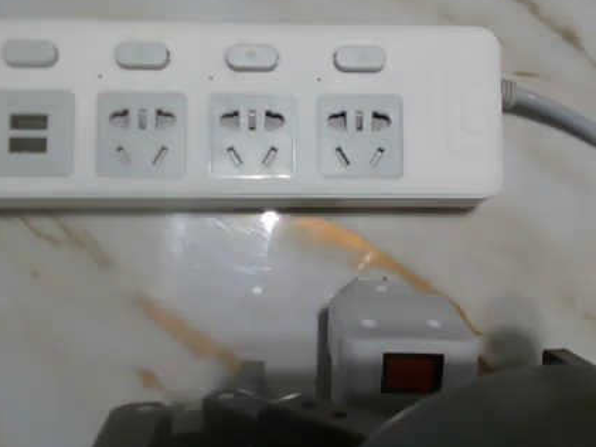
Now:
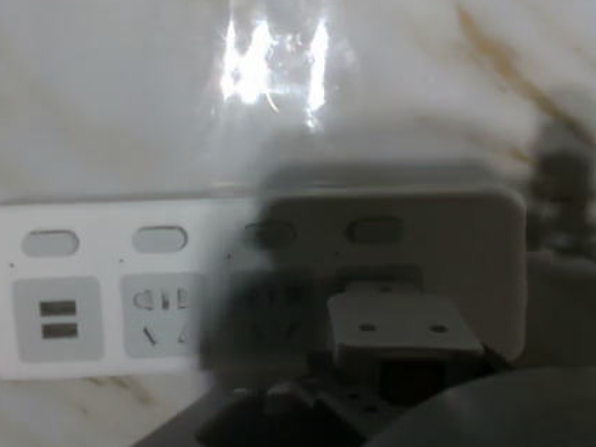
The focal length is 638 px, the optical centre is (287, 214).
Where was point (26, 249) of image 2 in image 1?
[3, 58]
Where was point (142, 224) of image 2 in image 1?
[125, 39]
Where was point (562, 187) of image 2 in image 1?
[529, 64]
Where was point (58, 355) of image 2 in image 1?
[22, 170]
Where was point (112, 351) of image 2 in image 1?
[81, 168]
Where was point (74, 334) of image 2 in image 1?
[42, 149]
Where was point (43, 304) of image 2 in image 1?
[13, 117]
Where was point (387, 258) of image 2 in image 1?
[367, 87]
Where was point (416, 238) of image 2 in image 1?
[396, 69]
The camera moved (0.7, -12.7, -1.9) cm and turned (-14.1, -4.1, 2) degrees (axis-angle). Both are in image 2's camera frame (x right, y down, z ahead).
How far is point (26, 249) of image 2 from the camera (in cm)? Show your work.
Match in image 1: (3, 58)
Lens distortion: small
With the camera's turn undone = (3, 58) rotated by (14.1, 4.1, -2) degrees = (24, -105)
Parallax in y = -105 − 249 = -354 px
Pixels from centre = -105 − 214 = -319 px
Depth = (focal length × move down − pixels from centre × move ahead) ÷ parallax = (638 × (-12.7) − (-319) × (-1.9)) ÷ (-354) = (-8102.6 − 606.1) ÷ (-354) = -8708.7 ÷ (-354) = 24.6 cm
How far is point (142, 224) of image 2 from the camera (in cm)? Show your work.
Match in image 1: (125, 39)
Lens distortion: small
With the camera's turn undone = (125, 39) rotated by (14.1, 4.1, -2) degrees = (149, -135)
Parallax in y = -135 − 224 = -359 px
Pixels from centre = -135 − 214 = -349 px
Depth = (focal length × move down − pixels from centre × move ahead) ÷ parallax = (638 × (-12.7) − (-349) × (-1.9)) ÷ (-359) = (-8102.6 − 663.1) ÷ (-359) = -8765.7 ÷ (-359) = 24.4 cm
